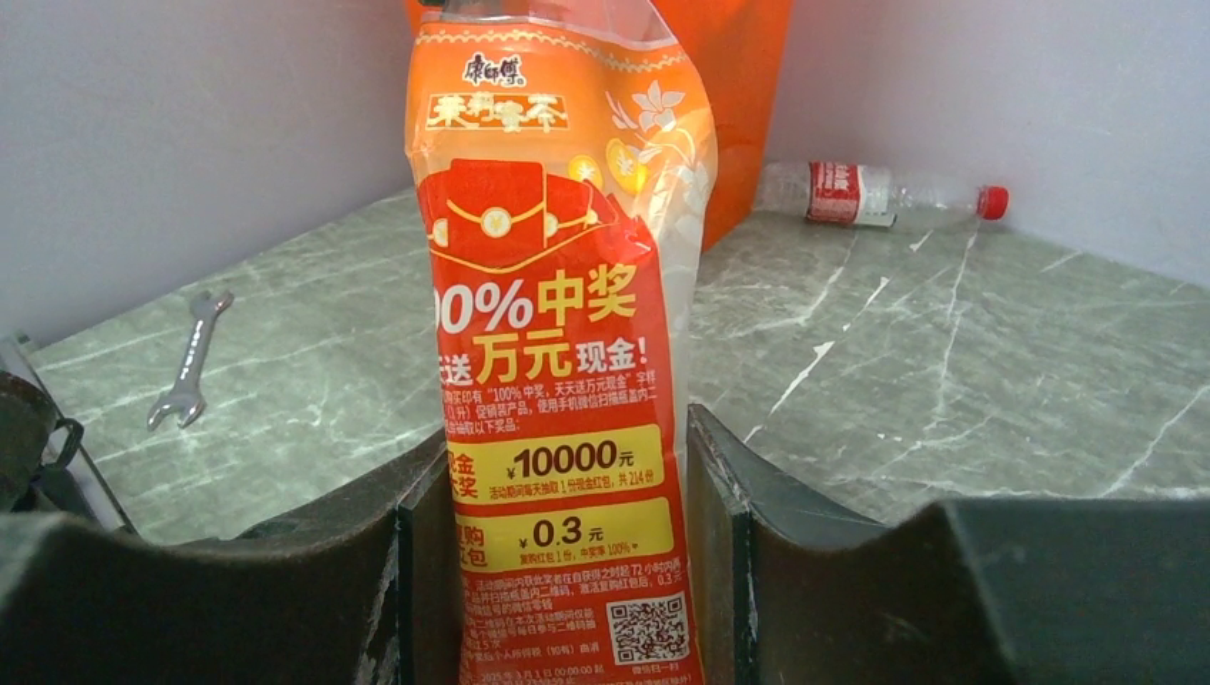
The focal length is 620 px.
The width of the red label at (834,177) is 4.6 centimetres.
